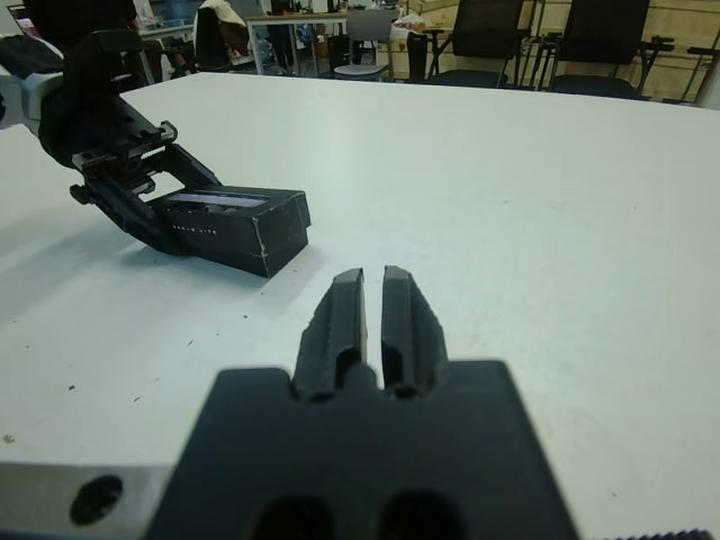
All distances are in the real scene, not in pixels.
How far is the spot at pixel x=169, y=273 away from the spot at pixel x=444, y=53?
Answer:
about 303.2 cm
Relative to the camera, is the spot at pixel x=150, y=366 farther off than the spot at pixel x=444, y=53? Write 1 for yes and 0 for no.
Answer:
0
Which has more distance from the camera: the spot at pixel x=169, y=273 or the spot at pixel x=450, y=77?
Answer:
the spot at pixel x=450, y=77
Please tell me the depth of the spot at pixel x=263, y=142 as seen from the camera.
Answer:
about 43.9 cm
